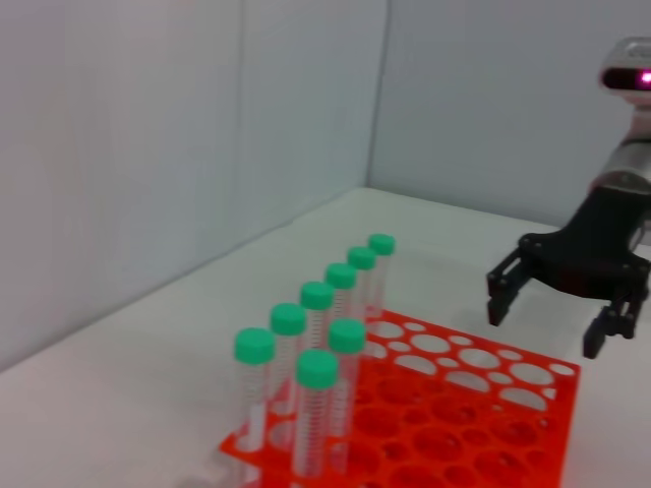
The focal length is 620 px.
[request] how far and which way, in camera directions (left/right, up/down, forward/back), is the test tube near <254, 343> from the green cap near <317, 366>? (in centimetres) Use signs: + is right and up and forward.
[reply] -3, 1, 2
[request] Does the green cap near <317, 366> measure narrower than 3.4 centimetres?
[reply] Yep.
